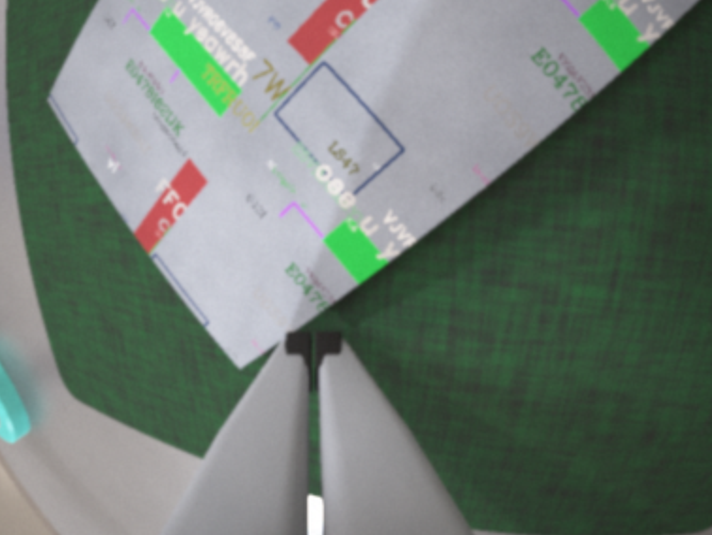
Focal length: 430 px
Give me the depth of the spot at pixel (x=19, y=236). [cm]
Depth: 18.0 cm.
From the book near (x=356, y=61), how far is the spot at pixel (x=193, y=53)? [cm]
Approximately 5.0 cm.
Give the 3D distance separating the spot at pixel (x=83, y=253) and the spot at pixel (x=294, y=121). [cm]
Around 12.6 cm.
